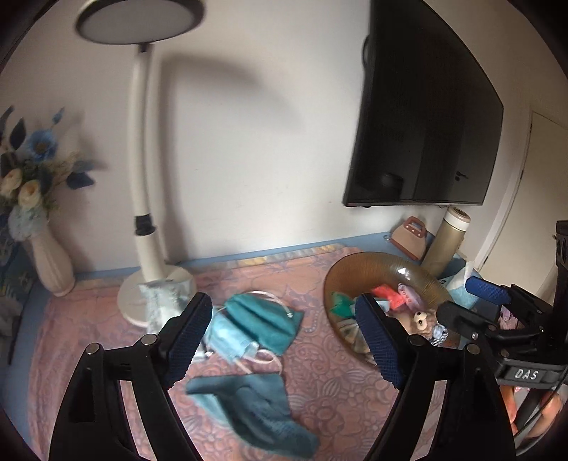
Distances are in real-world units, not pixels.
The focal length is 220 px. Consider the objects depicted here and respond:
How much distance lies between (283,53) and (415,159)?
1.143 feet

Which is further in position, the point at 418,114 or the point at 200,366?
the point at 418,114

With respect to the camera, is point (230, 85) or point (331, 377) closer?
point (331, 377)

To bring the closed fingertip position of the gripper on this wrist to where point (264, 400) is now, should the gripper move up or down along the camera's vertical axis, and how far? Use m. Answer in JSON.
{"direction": "down", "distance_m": 0.177}

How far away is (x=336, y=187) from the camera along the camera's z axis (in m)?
0.493

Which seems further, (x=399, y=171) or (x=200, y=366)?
(x=399, y=171)

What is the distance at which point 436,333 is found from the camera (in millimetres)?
252

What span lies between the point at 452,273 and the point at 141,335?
69.2cm

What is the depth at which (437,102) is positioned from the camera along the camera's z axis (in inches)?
12.79

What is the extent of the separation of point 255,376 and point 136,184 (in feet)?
1.080

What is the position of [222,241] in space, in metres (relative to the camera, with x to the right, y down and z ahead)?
(-0.127, 0.011, 0.461)

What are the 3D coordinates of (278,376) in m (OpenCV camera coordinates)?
(-0.005, 0.191, 0.255)

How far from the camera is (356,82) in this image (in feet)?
1.182

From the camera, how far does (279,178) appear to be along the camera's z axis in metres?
0.430

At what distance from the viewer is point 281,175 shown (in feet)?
1.399

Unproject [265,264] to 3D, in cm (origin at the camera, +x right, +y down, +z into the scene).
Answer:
(-3.5, 5.8, 46.0)

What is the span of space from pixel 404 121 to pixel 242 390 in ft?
1.728

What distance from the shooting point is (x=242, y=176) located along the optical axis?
15.70 inches

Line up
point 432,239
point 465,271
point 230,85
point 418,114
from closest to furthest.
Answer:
point 230,85 → point 418,114 → point 465,271 → point 432,239

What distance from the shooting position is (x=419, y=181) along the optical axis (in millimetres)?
438

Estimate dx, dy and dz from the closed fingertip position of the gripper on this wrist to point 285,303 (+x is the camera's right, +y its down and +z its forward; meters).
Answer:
(0.008, 0.082, 0.239)

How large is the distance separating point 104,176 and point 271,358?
0.417 metres

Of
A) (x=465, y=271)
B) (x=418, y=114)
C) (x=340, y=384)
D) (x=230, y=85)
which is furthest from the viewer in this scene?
(x=465, y=271)

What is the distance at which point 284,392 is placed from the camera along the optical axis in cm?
23.8

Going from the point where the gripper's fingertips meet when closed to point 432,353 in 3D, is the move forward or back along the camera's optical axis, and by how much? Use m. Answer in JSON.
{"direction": "back", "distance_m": 0.072}

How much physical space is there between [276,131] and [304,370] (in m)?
0.403

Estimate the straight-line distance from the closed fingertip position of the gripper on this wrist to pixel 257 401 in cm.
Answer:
20.1
